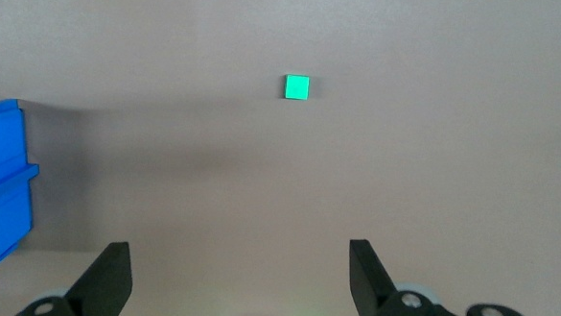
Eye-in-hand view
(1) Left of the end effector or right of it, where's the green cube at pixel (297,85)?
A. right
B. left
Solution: A
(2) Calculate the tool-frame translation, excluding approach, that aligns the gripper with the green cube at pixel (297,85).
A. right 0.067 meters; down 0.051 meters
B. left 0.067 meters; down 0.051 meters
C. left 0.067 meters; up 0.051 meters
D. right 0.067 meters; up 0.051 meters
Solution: D
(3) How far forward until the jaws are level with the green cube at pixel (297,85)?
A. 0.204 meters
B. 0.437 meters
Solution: B
